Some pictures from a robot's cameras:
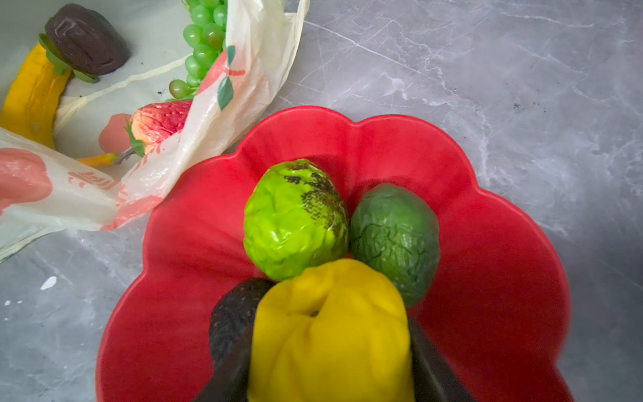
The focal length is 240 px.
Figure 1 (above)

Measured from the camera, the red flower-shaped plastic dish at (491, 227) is 14 cm away.
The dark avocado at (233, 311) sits 13 cm from the camera.
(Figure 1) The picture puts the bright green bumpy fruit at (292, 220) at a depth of 13 cm.
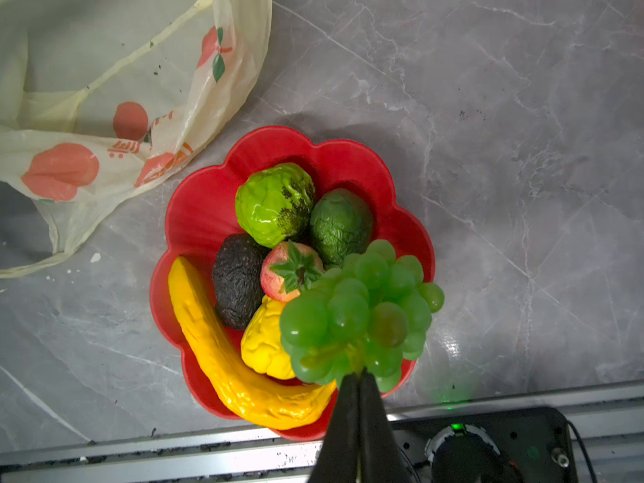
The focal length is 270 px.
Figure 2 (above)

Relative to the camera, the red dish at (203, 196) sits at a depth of 28 cm.
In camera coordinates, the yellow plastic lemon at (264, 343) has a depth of 23 cm.
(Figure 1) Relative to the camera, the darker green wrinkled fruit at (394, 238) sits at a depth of 13 cm.
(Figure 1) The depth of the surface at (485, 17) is 23 cm.
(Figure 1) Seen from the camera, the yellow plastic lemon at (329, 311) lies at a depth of 8 cm.
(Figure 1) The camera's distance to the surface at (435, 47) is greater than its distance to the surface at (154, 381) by 8 cm.
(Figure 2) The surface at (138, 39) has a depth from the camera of 33 cm.
